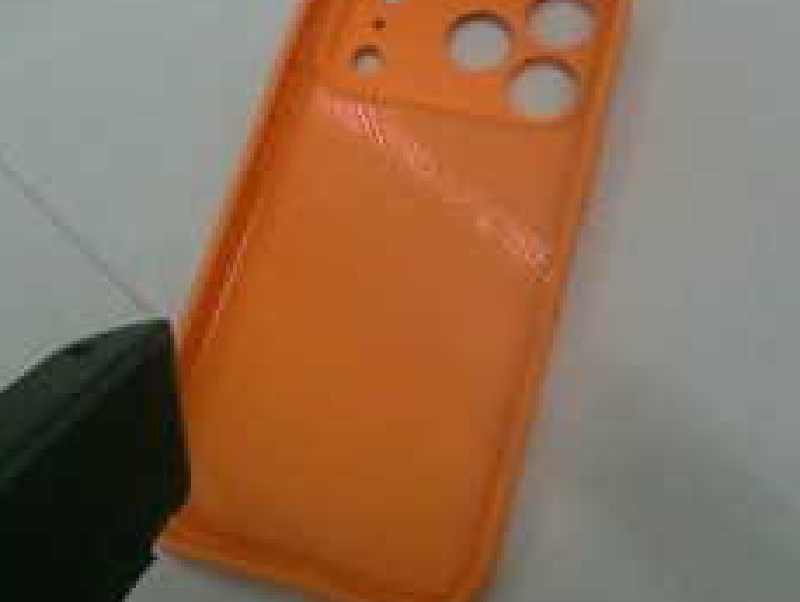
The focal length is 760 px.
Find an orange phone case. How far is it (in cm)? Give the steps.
Position in the image: (408, 311)
Endpoints: (225, 210), (563, 294)
Apparent size = sqrt((563 - 225)^2 + (294 - 210)^2) = 348 px
Real size ≈ 7.7 cm
Distance from the camera = focal length * real size / apparent size = 760 * 7.7 / 348 = 16.8 cm
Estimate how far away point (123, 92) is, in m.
0.191
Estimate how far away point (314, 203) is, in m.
0.173
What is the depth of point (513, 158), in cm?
17.1
